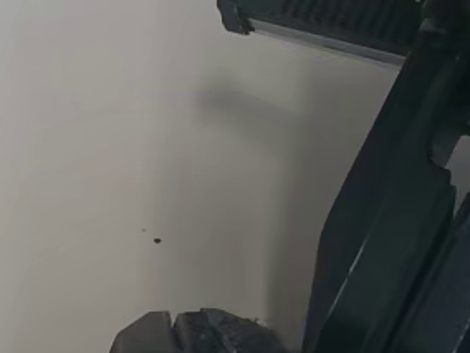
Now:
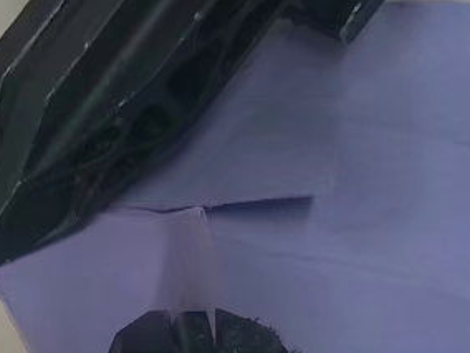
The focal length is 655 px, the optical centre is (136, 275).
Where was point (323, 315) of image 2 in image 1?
out of view
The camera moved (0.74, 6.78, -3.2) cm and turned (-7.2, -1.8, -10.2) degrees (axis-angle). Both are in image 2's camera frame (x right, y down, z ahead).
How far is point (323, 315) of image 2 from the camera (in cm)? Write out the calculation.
In image 1: out of view, so can't triangulate
Depth by eye: about 10.0 cm
